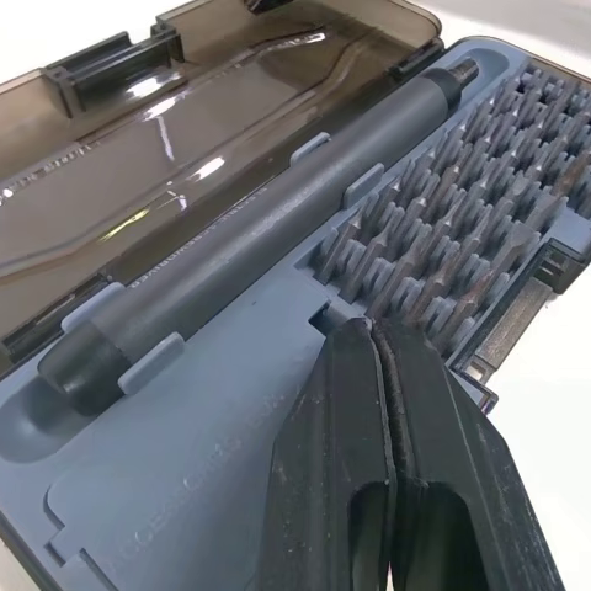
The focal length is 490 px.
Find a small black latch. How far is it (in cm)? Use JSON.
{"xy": [105, 68], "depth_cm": 16.9}
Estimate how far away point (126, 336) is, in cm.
10.8
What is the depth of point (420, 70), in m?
0.186
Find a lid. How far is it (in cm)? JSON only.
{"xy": [78, 171], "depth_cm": 15.9}
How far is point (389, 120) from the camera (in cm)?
16.2
